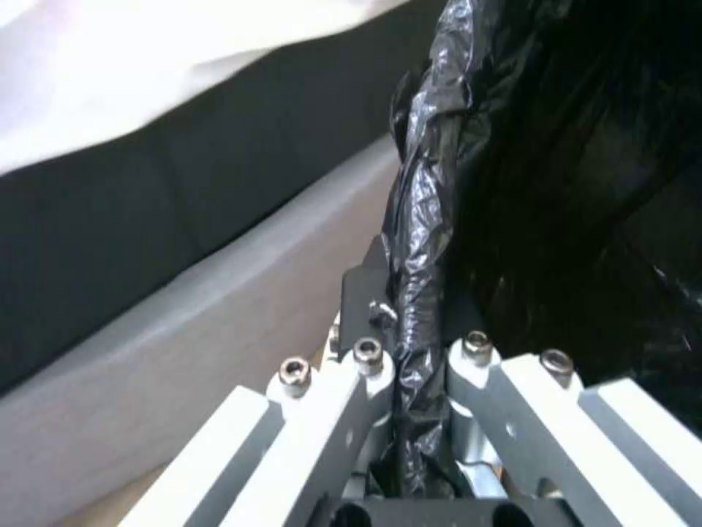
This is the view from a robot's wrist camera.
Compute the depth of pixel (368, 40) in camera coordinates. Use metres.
0.418 m.
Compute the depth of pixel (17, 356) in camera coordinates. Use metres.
0.292 m.
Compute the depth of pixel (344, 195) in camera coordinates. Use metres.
0.472 m.
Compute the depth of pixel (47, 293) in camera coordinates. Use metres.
0.288 m.
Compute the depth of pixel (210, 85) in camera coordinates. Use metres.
0.305 m.
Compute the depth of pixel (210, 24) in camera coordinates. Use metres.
0.276 m.
